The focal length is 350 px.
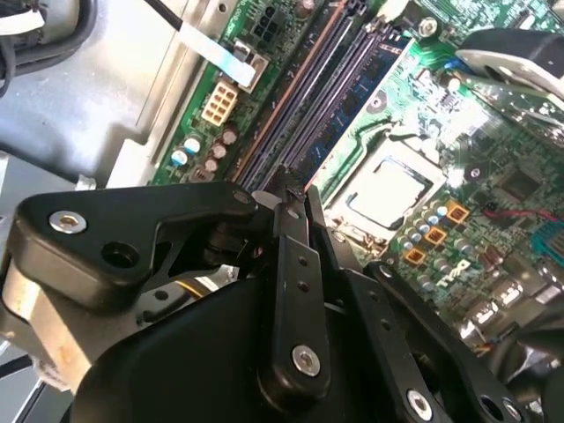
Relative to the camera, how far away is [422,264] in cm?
23.3

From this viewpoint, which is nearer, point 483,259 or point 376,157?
point 376,157

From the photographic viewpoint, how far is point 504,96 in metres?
0.14

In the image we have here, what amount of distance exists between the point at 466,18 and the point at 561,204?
0.439 ft

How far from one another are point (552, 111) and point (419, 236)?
0.11m

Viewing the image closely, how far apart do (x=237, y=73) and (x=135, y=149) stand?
7.9 cm

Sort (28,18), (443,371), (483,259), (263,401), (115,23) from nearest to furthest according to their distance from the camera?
(263,401) → (443,371) → (28,18) → (115,23) → (483,259)

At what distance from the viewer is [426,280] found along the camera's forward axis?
0.24m

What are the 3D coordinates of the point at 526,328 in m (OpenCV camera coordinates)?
(0.137, 0.066, 0.193)

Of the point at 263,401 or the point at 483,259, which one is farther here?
the point at 483,259

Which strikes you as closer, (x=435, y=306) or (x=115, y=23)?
(x=115, y=23)

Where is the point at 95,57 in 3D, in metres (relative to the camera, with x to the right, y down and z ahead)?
(-0.095, -0.079, 0.178)

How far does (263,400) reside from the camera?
0.197 feet

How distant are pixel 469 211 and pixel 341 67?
119 mm

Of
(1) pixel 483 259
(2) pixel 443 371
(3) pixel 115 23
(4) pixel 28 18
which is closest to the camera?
(2) pixel 443 371

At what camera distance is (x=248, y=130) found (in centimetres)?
17.4

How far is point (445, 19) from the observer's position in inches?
6.30

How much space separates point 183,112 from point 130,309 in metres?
0.13

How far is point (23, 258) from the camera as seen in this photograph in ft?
0.21

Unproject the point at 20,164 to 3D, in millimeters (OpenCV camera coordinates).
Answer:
(-142, -25, 188)

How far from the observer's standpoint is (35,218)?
0.215ft

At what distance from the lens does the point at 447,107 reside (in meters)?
0.18

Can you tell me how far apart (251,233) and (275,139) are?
80mm
